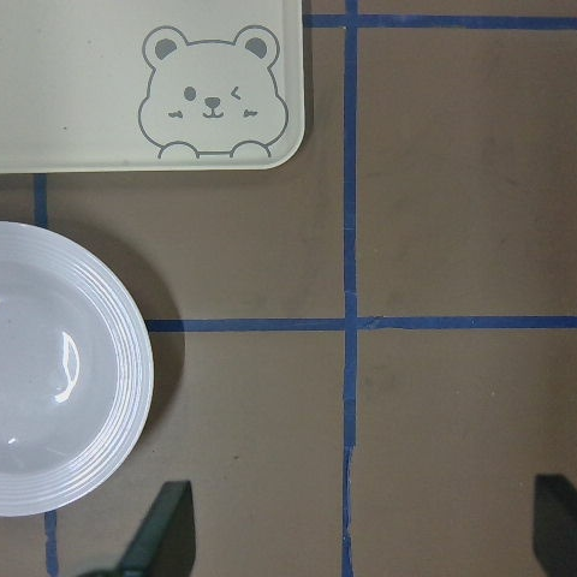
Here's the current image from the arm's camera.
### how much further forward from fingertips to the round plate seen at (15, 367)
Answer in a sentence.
Depth-wise, along the approach, the round plate seen at (15, 367) lies in front of the fingers by 28.6 cm.

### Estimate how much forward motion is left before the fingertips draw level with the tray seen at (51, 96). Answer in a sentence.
Projected onto the approach axis, the distance from the fingertips to the tray seen at (51, 96) comes to 29.4 cm.

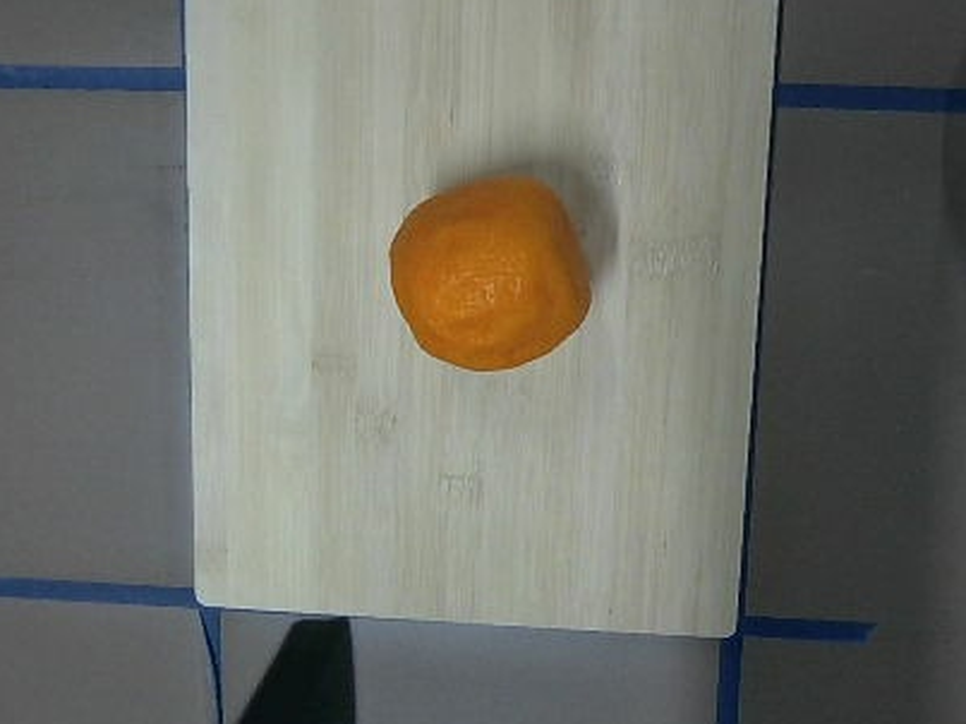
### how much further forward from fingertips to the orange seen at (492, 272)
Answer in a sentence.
Depth-wise, along the approach, the orange seen at (492, 272) lies in front of the fingers by 24.6 cm.

